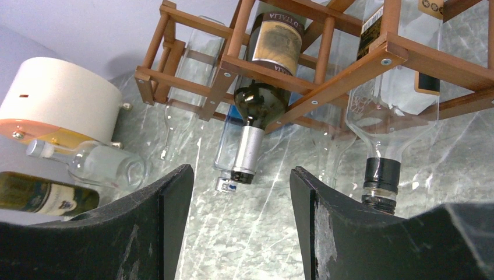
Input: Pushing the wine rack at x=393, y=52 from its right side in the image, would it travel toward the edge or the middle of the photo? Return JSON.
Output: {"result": "the middle"}
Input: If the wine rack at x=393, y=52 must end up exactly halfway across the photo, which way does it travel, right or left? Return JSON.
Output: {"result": "left"}
